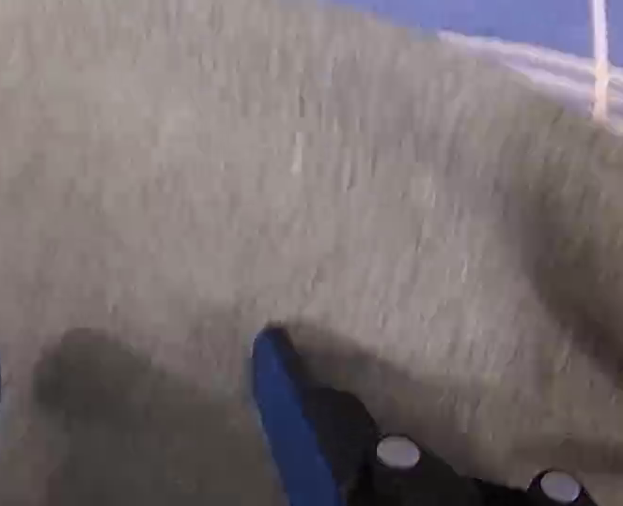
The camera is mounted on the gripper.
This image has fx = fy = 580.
Question: What's the depth of the point at column 7, row 303 in this frame?
Answer: 134 mm

Question: In this picture, how far from the camera is the point at column 593, row 91?
Answer: 133 mm

Question: Distance from the point at column 260, row 329 to the point at column 521, row 251?
Answer: 61 mm

Question: camera to the point at column 533, row 203 distance pls
Answer: 124 mm

Question: Report the point-to-point distance between the point at column 7, row 303 and the point at column 533, row 203.
Answer: 130 mm

Question: Compute the depth of the point at column 93, row 282 in camera coordinates.
Answer: 134 mm

Question: Roughly how far is the point at column 593, row 91 from the point at column 93, row 282 in the actual scene?
Answer: 136 mm

Question: How far does the camera sit from the point at column 188, row 333?
Answer: 129 mm

